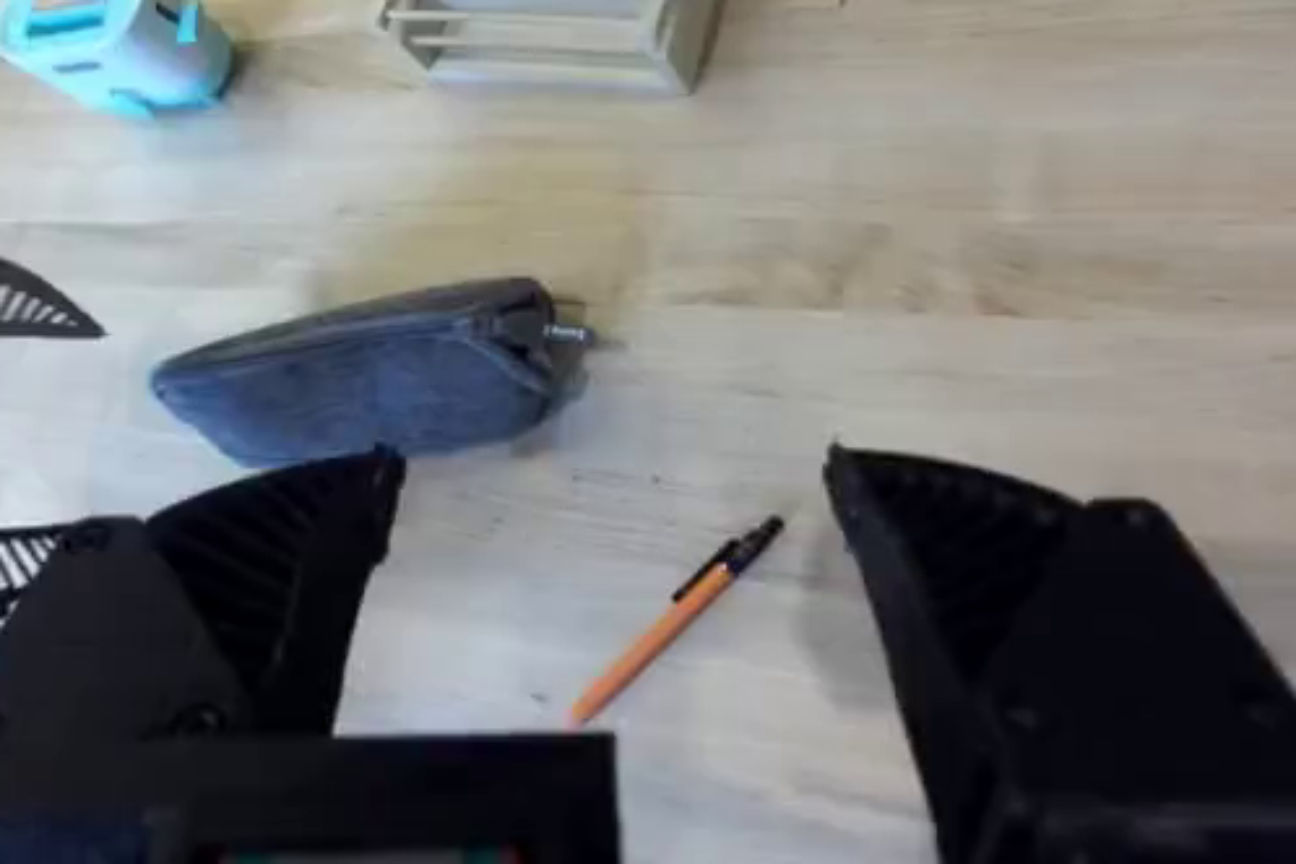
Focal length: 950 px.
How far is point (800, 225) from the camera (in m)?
0.489
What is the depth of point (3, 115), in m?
0.779
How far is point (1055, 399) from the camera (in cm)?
42.4
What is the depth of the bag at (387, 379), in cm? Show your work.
Actual span: about 22.8 cm
Edge pixels: (182, 421), (592, 338)
Span in pixels = sqrt((592 - 182)^2 + (421 - 338)^2) = 418 px
Depth = focal length * actual span / span in pixels = 950 * 22.8 / 418 = 51.8 cm
